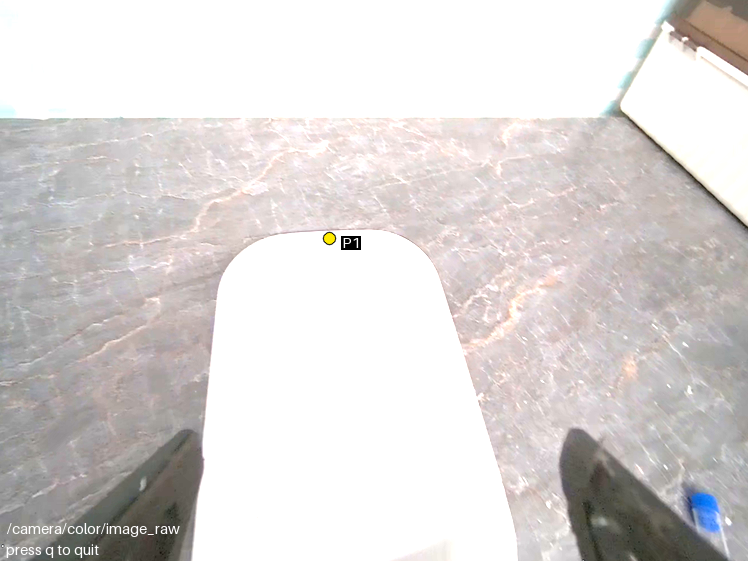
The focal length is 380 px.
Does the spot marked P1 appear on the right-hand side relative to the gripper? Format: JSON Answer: {"estimate": false}
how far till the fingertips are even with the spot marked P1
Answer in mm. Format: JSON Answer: {"estimate_mm": 210}
